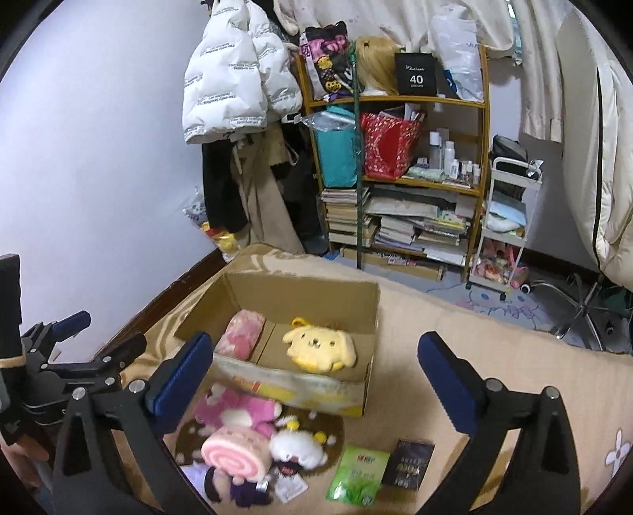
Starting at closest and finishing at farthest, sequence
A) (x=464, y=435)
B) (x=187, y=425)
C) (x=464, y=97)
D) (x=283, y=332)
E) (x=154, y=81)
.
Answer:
1. (x=464, y=435)
2. (x=187, y=425)
3. (x=283, y=332)
4. (x=464, y=97)
5. (x=154, y=81)

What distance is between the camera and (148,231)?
3.245 feet

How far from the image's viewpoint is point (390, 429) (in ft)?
0.809

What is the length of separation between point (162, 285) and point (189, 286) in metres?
0.163

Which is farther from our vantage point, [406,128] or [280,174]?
[280,174]

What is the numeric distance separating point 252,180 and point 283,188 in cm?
16.4

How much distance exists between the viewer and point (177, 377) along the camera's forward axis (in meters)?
0.070

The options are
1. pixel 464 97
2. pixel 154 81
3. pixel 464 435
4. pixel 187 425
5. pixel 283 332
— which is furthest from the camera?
pixel 154 81

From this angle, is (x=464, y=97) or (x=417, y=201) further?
(x=417, y=201)

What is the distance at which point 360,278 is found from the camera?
0.519m

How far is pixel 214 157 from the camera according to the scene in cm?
89.7

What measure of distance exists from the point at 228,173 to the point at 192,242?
486mm

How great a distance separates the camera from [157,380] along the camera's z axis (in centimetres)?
6.5

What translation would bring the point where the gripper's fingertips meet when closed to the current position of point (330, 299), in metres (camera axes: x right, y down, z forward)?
(0.020, 0.015, 0.213)

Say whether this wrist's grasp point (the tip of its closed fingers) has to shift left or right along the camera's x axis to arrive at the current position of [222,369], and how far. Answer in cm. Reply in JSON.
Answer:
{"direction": "left", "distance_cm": 11.5}

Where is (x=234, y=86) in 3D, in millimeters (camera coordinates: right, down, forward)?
(-262, -567, 603)

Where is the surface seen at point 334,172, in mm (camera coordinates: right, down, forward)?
(75, -360, 925)

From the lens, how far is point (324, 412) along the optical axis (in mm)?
273

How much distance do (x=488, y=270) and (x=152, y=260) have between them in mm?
1589

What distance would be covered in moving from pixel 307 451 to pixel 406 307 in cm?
28.6

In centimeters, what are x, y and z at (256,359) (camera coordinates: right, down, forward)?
(-9.4, 15.3, 35.7)

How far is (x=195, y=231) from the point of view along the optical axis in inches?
47.54

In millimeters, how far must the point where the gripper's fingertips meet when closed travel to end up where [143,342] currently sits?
148

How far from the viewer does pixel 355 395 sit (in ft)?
0.716

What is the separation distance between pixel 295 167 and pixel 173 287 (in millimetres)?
899

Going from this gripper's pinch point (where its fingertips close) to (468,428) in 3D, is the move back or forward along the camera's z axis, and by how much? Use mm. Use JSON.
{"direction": "back", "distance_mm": 74}

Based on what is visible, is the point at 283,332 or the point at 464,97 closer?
the point at 283,332
